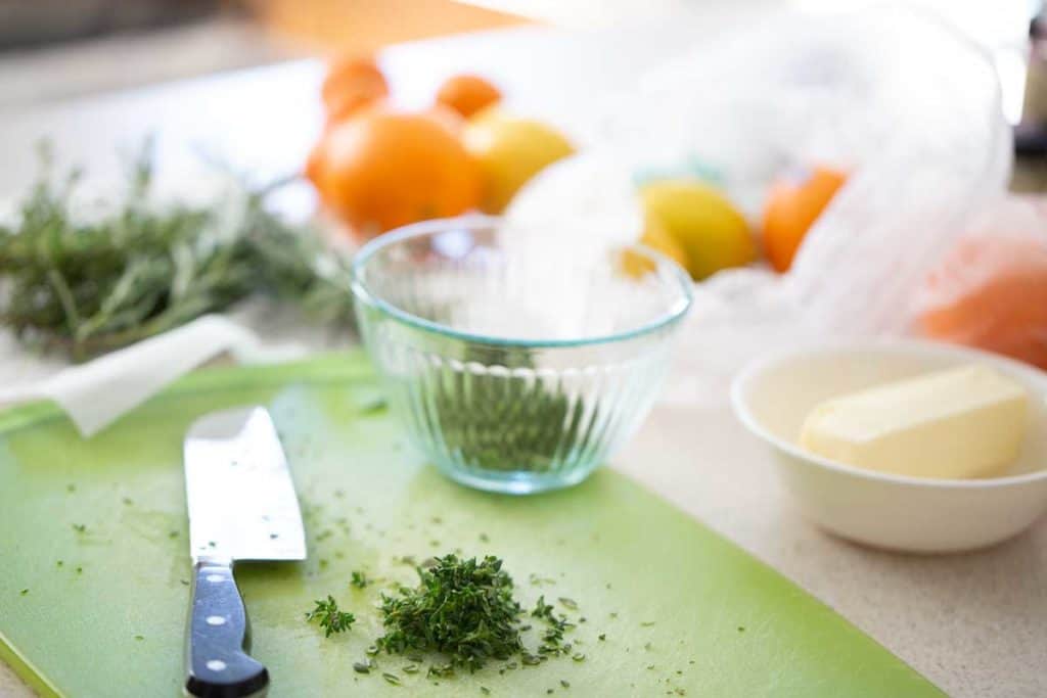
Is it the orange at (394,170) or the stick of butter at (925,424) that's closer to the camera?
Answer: Pretty sure it's the stick of butter.
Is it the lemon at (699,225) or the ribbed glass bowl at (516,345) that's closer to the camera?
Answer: Pretty sure it's the ribbed glass bowl.
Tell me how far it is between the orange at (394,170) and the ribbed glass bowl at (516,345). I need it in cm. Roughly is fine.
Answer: It comes to 21 centimeters.
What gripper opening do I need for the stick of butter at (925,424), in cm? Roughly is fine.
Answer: About 4 centimeters.
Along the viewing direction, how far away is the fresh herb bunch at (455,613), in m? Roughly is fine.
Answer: Roughly 0.63 meters.
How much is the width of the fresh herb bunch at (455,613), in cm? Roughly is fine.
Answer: It's about 5 centimeters across.
